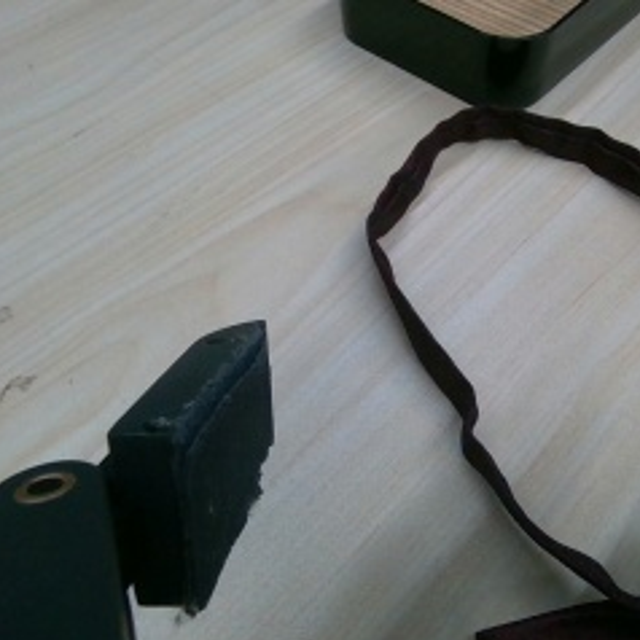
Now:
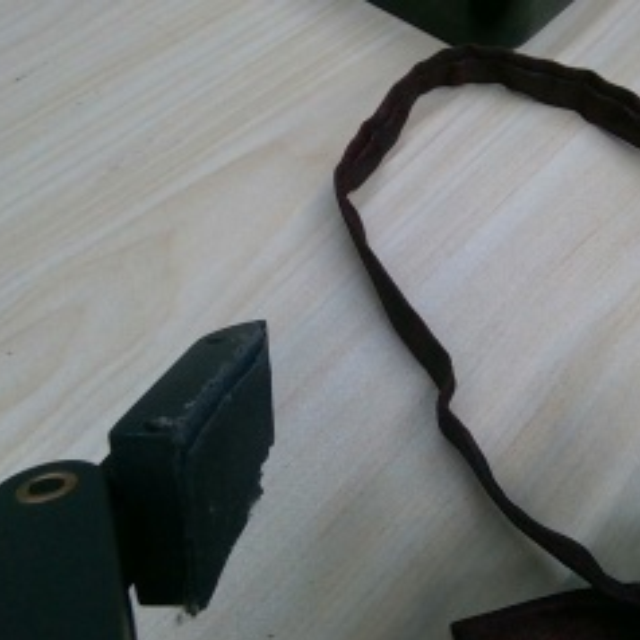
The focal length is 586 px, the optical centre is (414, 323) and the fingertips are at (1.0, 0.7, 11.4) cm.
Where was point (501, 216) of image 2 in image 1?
[517, 260]
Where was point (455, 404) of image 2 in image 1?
[478, 431]
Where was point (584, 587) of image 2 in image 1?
[599, 600]
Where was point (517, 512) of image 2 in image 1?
[535, 529]
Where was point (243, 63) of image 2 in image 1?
[281, 119]
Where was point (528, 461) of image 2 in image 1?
[544, 485]
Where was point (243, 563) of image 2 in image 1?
[281, 575]
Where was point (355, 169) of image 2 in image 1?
[385, 217]
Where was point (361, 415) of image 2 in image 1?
[391, 441]
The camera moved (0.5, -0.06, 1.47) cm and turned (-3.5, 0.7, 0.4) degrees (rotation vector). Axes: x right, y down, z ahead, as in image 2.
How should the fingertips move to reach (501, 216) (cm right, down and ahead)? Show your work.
Same point in image 1: (517, 260)
Lens distortion: small
With the camera's turn undone = (517, 260) rotated by (3.5, -0.7, -0.4) degrees = (510, 223)
Disparity in x = 510 − 501 = 9 px, too small to triangulate
Depth by eye ≈ 16.8 cm
Right of the camera = (x − centre x) × depth ÷ focal length = (501 − 414) × 16.8 ÷ 586 = 2.5 cm
Down from the camera = (y − centre y) × depth ÷ focal length = (216 − 323) × 16.8 ÷ 586 = -3.1 cm
Offset = (right, down, depth) − fingertips = (2.5, -3.1, 16.8) − (1.0, 0.7, 11.4) = (1.5, -3.8, 5.4) cm
Between the fingers? no
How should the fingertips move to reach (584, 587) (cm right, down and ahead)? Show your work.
Same point in image 1: (599, 600)
Lens distortion: small
With the camera's turn undone = (599, 600) rotated by (3.5, -0.7, -0.4) degrees = (588, 555)
Disparity in y = 555 − 587 = -32 px
Pixels from centre = 555 − 323 = 232 px
Depth = (focal length × move down − pixels from centre × move ahead) ÷ disparity = (586 × (-0.06) − 232 × 1.47) ÷ (-32) = (-35.16 − 341.04) ÷ (-32) = -376.2 ÷ (-32) = 11.8 cm
Right of the camera = (x − centre x) × depth ÷ focal length = (584 − 414) × 11.8 ÷ 586 = 3.4 cm
Down from the camera = (y − centre y) × depth ÷ focal length = (587 − 323) × 11.8 ÷ 586 = 5.3 cm
Offset = (right, down, depth) − fingertips = (3.4, 5.3, 11.8) − (1.0, 0.7, 11.4) = (2.4, 4.6, 0.4) cm
Between the fingers? no
